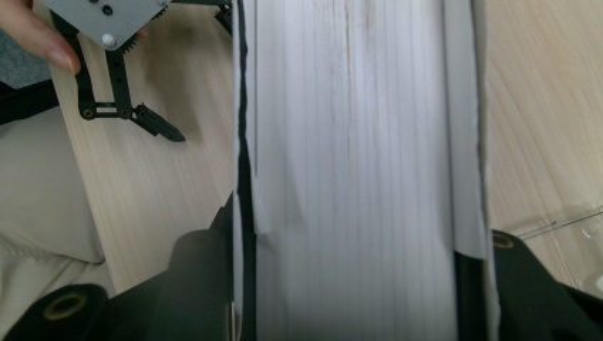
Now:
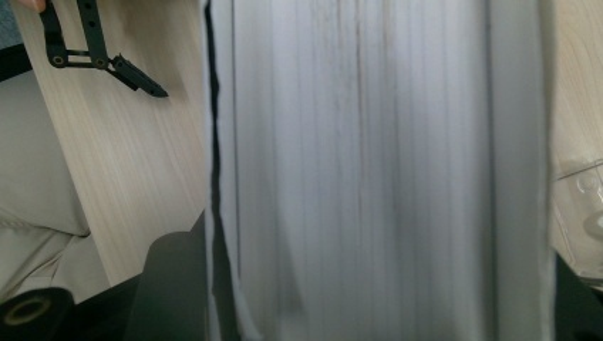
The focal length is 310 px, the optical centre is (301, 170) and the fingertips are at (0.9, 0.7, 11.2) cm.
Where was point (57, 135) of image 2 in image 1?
[81, 175]
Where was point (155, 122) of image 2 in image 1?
[173, 165]
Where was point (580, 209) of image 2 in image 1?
[588, 259]
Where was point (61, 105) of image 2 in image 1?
[86, 147]
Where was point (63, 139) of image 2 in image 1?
[86, 179]
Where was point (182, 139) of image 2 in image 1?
[197, 179]
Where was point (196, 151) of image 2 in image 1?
[210, 189]
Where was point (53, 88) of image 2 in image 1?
[79, 132]
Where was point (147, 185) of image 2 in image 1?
[162, 220]
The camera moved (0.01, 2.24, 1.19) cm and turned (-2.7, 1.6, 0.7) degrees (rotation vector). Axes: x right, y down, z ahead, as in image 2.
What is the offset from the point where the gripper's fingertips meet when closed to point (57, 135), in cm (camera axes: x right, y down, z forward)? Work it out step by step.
In image 1: (81, 175)
Lens distortion: small
Corrected for the turn = (81, 175) rotated by (2.7, -1.6, -0.7) degrees = (68, 163)
Parallax in y = 163 - 135 = 28 px
Pixels from centre = 163 - 170 = -7 px
Depth = (focal length · move down - pixels from centre · move ahead) / parallax = (310 · 2.24 - (-7) · 1.19) / 28 = (694.4 - (-8.33)) / 28 = 702.73 / 28 = 25.1 cm
Right of the camera = (x - centre x) · depth / focal length = (57 - 301) · 25.1 / 310 = -19.8 cm
Down from the camera = (y - centre y) · depth / focal length = (135 - 170) · 25.1 / 310 = -2.8 cm
Offset = (right, down, depth) - fingertips = (-19.8, -2.8, 25.1) - (0.9, 0.7, 11.2) = (-20.7, -3.5, 13.9) cm
Between the fingers? no
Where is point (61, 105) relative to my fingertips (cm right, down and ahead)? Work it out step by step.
In image 1: (86, 147)
Lens distortion: small
Corrected for the turn = (86, 147) rotated by (2.7, -1.6, -0.7) degrees = (72, 134)
Parallax in y = 134 - 105 = 29 px
Pixels from centre = 134 - 170 = -36 px
Depth = (focal length · move down - pixels from centre · move ahead) / parallax = (310 · 2.24 - (-36) · 1.19) / 29 = (694.4 - (-42.84)) / 29 = 737.24 / 29 = 25.4 cm
Right of the camera = (x - centre x) · depth / focal length = (61 - 301) · 25.4 / 310 = -19.7 cm
Down from the camera = (y - centre y) · depth / focal length = (105 - 170) · 25.4 / 310 = -5.3 cm
Offset = (right, down, depth) - fingertips = (-19.7, -5.3, 25.4) - (0.9, 0.7, 11.2) = (-20.6, -6.0, 14.2) cm
Between the fingers? no
